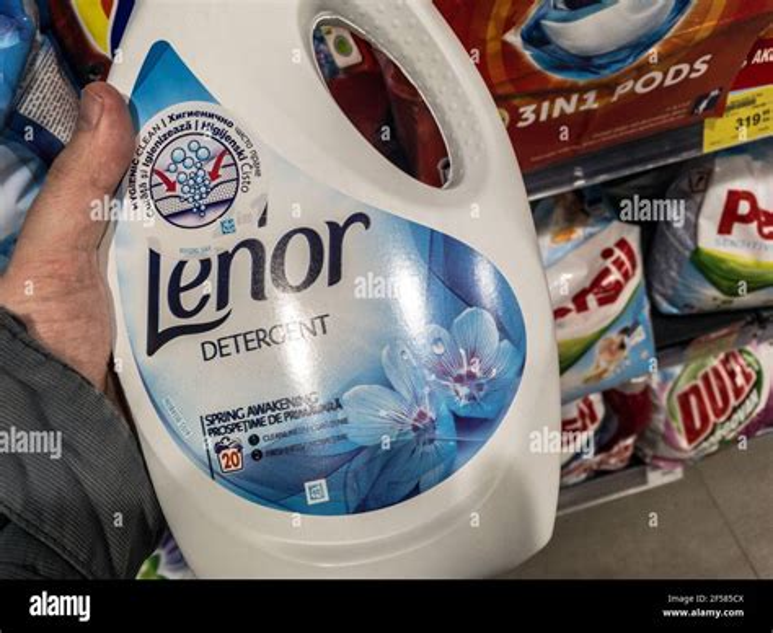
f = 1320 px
1. Checking: how far is the bottle label at pixel x=299, y=317 from my camera right now? Tell me briefly.
The range from the camera to the bottle label at pixel x=299, y=317 is 16.8 in.
2. What depth does the camera see the surface at x=251, y=67 at? Tell me briefly.
The estimated depth of the surface at x=251, y=67 from the camera is 16.8 in.
3. Distance, the surface at x=251, y=67 to the bottle label at pixel x=299, y=317? Tell me briefly.
distance from the surface at x=251, y=67 to the bottle label at pixel x=299, y=317 is roughly 3.2 in
4. What's the depth of the surface at x=185, y=395 in this frame? Tell me briefly.
The camera sees the surface at x=185, y=395 at a depth of 17.0 in.
5. The surface at x=167, y=173 is how far from the camera? Tell me briefly.
The surface at x=167, y=173 sits 17.0 in from the camera.
6. Let me know the depth of the surface at x=457, y=232. Tell me briefly.
The range from the camera to the surface at x=457, y=232 is 17.0 in.
7. Find the distance between the surface at x=457, y=232 and the surface at x=167, y=173. Tell me briefly.
As the crow flies, the surface at x=457, y=232 to the surface at x=167, y=173 is 3.8 in.
